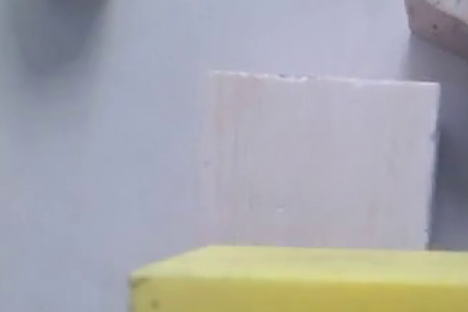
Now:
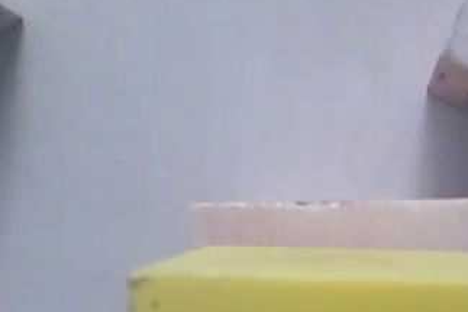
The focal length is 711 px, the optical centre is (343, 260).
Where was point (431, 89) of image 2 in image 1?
[412, 28]
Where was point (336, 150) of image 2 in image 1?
[337, 70]
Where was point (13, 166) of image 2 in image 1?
[99, 65]
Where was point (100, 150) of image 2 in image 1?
[162, 58]
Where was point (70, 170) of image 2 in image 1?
[139, 71]
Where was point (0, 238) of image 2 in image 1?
[84, 118]
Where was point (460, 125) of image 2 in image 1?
[433, 58]
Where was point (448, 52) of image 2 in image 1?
out of view
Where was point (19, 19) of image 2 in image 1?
out of view
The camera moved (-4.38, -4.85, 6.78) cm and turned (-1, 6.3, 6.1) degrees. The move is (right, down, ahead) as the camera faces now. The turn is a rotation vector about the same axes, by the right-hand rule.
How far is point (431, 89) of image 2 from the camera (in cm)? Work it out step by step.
In image 1: (412, 28)
Lens distortion: small
Corrected for the turn = (412, 28) rotated by (1, -6.3, -6.1) degrees = (308, 13)
Disparity in x = 308 - 431 = -123 px
Pixels from centre = 308 - 343 = -35 px
Depth = (focal length × move right - pixels from centre × move ahead) / disparity = (711 × (-4.38) - (-35) × 6.78) / (-123) = (-3114.18 - (-237.3)) / (-123) = -2876.88 / (-123) = 23.4 cm
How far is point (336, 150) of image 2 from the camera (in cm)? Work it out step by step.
In image 1: (337, 70)
Lens distortion: small
Corrected for the turn = (337, 70) rotated by (1, -6.3, -6.1) degrees = (237, 61)
Disparity in x = 237 - 336 = -99 px
Pixels from centre = 237 - 343 = -106 px
Depth = (focal length × move right - pixels from centre × move ahead) / disparity = (711 × (-4.38) - (-106) × 6.78) / (-99) = (-3114.18 - (-718.68)) / (-99) = -2395.5 / (-99) = 24.2 cm
